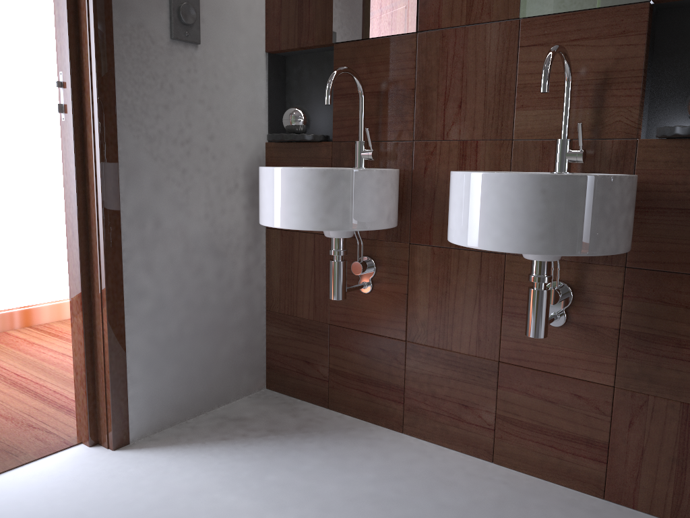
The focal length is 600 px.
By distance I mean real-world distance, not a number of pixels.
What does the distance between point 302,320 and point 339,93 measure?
2.67ft

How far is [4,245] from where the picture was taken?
3022 mm

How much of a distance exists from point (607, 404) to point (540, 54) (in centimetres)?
94

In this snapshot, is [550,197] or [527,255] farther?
[527,255]

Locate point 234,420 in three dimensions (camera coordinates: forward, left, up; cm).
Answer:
(206, 38, -56)

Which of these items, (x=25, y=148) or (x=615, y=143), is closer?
(x=615, y=143)

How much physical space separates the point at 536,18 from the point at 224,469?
1.51 meters

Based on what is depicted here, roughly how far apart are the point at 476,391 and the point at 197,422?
94 cm

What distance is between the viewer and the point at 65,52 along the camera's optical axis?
1.68m

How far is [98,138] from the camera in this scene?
168 cm

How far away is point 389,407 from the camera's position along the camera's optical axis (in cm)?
200

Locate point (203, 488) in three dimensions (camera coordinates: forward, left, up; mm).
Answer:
(1628, 386, -625)

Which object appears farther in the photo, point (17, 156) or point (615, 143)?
point (17, 156)

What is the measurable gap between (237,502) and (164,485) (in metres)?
0.23

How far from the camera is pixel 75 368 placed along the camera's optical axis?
1845 mm

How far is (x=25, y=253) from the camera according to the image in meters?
3.11

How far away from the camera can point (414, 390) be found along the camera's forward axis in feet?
6.34

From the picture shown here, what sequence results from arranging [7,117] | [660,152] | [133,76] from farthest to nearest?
[7,117]
[133,76]
[660,152]

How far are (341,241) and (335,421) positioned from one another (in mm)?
661

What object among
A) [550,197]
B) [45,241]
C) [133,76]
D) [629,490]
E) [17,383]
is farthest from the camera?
[45,241]

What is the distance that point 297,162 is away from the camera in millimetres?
2122

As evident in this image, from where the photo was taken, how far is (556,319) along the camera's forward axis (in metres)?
1.61

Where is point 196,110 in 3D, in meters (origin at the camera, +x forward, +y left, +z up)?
(1.94, 0.48, 0.48)
